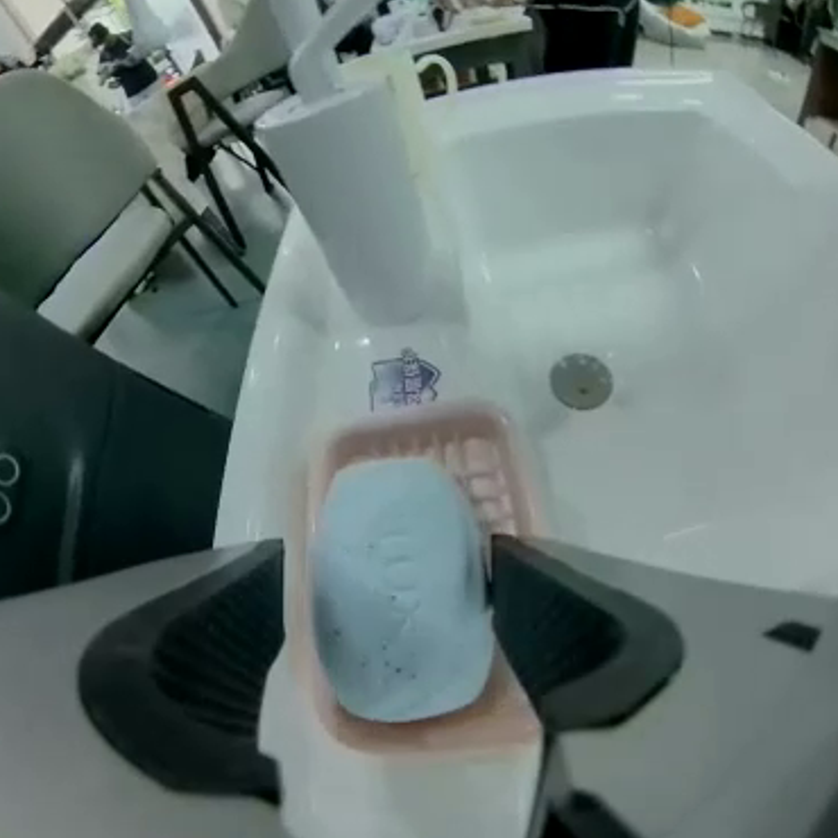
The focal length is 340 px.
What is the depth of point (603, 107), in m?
0.24
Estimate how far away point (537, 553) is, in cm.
7.4
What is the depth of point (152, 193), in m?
0.63
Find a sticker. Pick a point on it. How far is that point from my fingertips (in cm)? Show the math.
Where the fingertips would meet: pixel (411, 534), depth: about 11.0 cm
Sticker: pixel (404, 381), depth: about 16.6 cm
Forward = object depth - fingertip depth = 16.6 - 11.0 = 5.6 cm
Right of the fingertips: about 0.0 cm
Down from the fingertips: about -5.1 cm
Distance = sqrt(forward^2 + right^2 + down^2) = sqrt(5.6^2 + 0.0^2 + (-5.1)^2) = 7.6 cm
